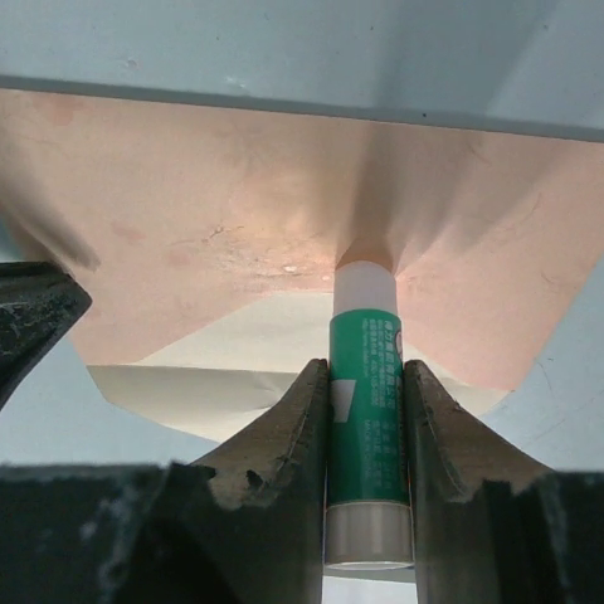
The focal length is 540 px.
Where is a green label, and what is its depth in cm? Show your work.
Pixel: (366, 459)
Edges: (368, 310), (368, 500)
Size in pixels = 500 - 310 = 190 px
Physical size: about 4.7 cm
Depth = focal length * physical size / size in pixels = 540 * 4.7 / 190 = 13.4 cm
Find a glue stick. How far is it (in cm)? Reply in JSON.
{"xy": [366, 519], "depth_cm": 11.6}
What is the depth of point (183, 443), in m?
0.262
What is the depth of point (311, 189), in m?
0.133
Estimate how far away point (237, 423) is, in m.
0.235
